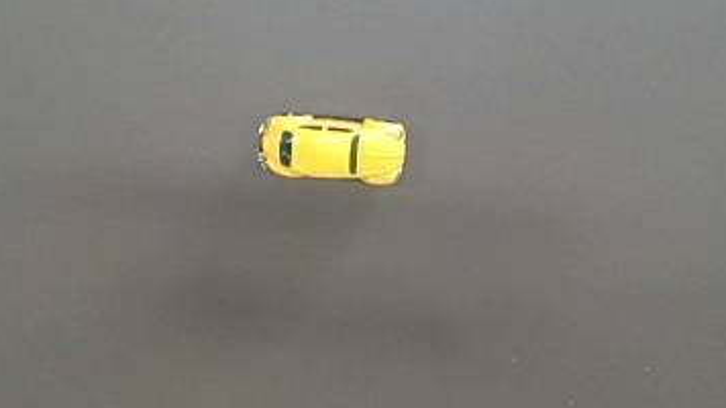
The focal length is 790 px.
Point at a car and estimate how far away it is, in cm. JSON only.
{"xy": [333, 149], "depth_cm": 57.1}
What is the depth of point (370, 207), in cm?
61.3
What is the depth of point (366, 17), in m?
0.582
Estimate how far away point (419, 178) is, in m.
0.607
